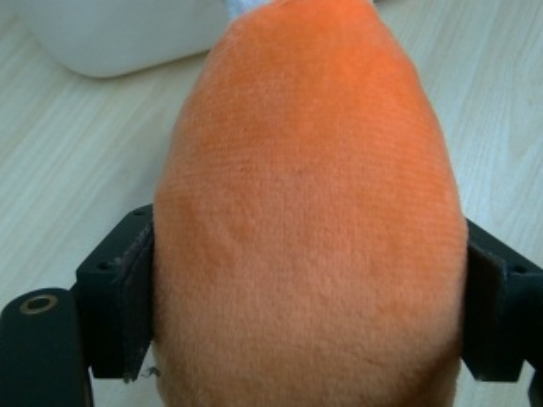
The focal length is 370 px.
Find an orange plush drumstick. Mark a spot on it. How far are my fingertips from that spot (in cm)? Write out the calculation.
Where the fingertips would meet: at (289, 228), depth ≈ 11.4 cm
Orange plush drumstick: at (306, 211), depth ≈ 6.8 cm
Forward = object depth − fingertip depth = 6.8 − 11.4 = -4.6 cm
Right of the fingertips ≈ -0.1 cm
Down from the fingertips ≈ -0.6 cm
Distance = √(forward² + right² + down²) = √((-4.6)² + (-0.1)² + (-0.6)²) = 4.6 cm
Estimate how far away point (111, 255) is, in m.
0.072
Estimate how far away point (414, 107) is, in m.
0.076
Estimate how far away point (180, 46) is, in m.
0.201
